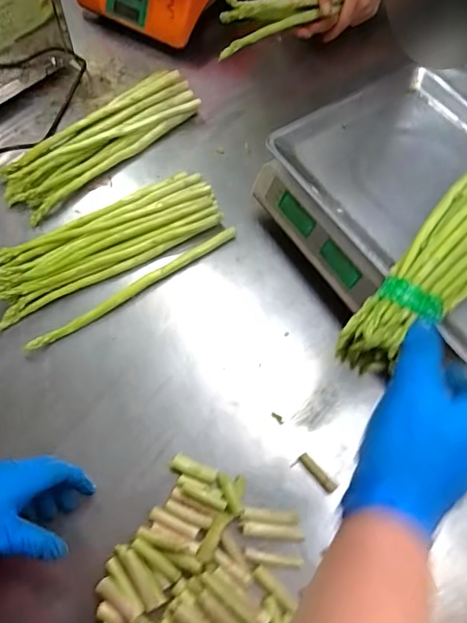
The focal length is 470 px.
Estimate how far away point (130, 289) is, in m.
0.58
